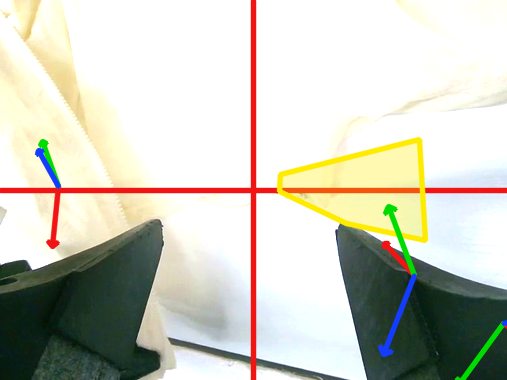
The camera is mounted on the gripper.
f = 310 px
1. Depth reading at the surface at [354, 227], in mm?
134 mm
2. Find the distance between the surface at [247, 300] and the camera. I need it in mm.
265 mm
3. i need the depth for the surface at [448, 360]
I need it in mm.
64 mm
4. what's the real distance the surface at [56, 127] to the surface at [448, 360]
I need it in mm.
273 mm
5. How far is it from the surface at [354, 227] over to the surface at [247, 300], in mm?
162 mm
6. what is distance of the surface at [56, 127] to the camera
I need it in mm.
235 mm
